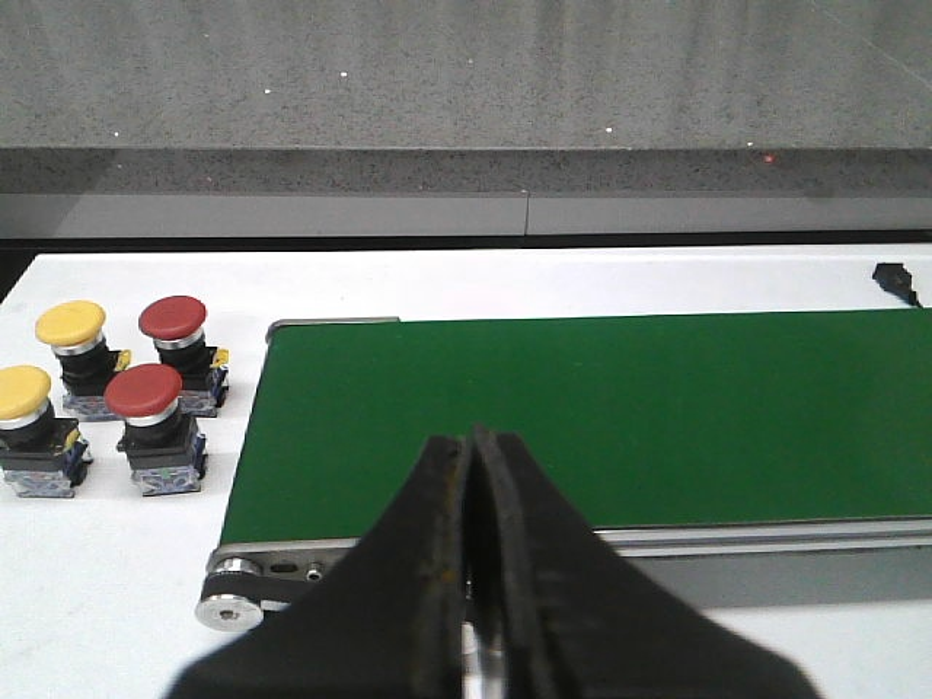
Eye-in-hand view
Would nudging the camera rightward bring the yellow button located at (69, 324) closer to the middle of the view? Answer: no
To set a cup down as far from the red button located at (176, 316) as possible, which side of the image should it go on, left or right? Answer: right
